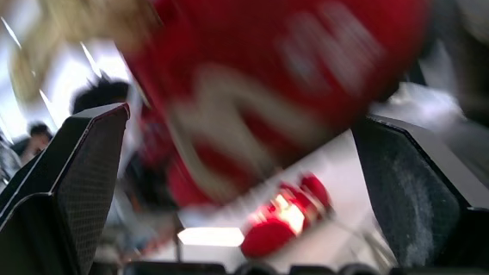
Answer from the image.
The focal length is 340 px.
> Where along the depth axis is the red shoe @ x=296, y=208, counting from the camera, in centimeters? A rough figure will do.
52 cm
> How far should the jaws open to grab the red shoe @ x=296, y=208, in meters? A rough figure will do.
0.07 m
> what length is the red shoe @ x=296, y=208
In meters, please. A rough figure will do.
0.16 m
